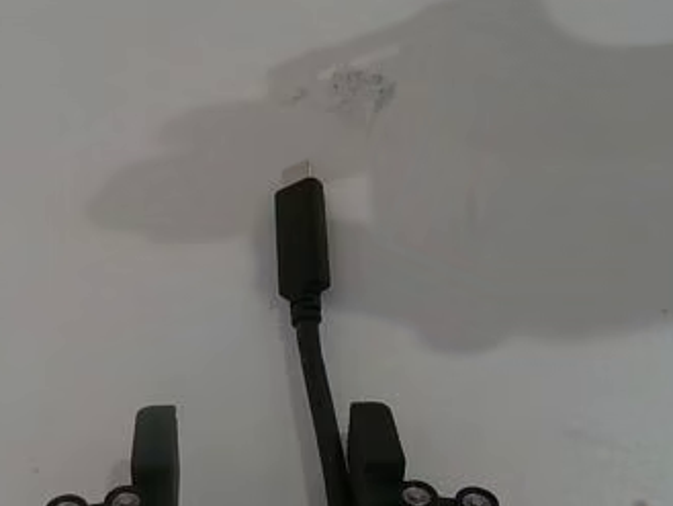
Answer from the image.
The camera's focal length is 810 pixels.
Please report the distance between the lens and the plug at (301, 240). (in millimetres) Roughly is fine. 200 mm
Please report the distance between the lens and point (129, 255). (in millimetres) Roughly is fine. 216 mm
Please report the distance between the lens and point (539, 310). (in millimetres) Roughly is fine. 192 mm
Please report the distance between the lens and point (555, 209). (in millimetres) Roughly is fine. 202 mm
Please report the distance between the lens and point (330, 125). (in millimetres) Roughly is fine. 223 mm
Please report the distance between the lens and point (332, 240). (in millimetres) Roughly is fine. 208 mm
How far is point (129, 255) located from the plug at (301, 240) in millimetres? Roughly is fine. 50 mm
